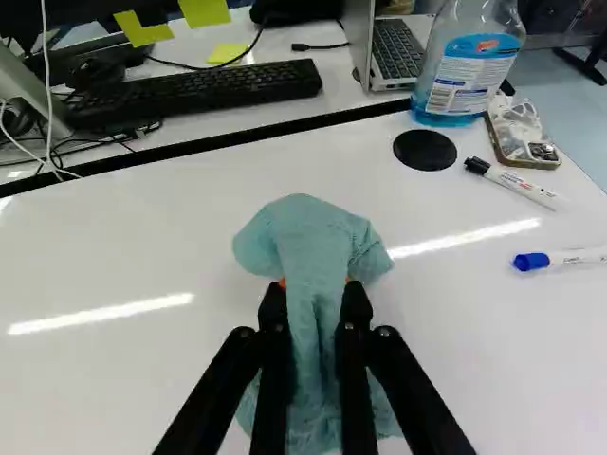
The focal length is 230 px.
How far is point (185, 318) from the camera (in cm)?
22.8
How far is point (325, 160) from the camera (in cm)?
32.9
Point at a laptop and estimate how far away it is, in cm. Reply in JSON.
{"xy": [386, 51], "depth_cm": 43.4}
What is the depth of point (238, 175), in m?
0.324
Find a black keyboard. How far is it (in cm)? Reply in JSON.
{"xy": [210, 89], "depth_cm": 37.9}
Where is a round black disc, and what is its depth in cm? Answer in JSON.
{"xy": [422, 149], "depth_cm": 32.8}
